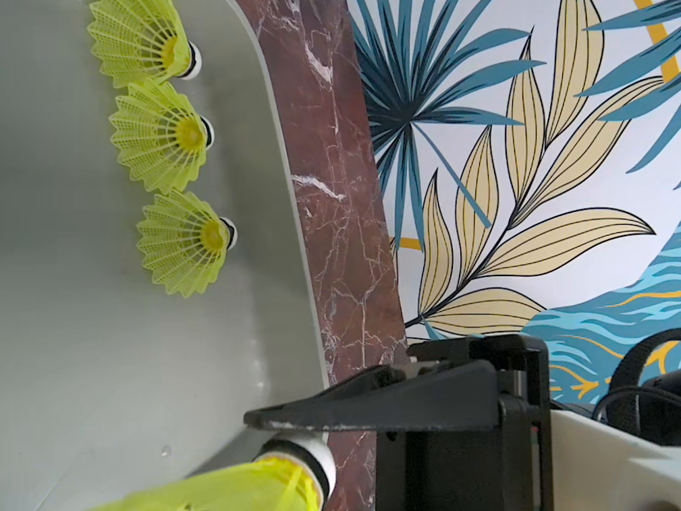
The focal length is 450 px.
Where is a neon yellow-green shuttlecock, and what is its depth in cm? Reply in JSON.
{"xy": [143, 49], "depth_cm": 31.1}
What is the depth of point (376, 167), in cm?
68.9
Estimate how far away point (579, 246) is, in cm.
62.7
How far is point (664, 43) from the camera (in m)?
0.539
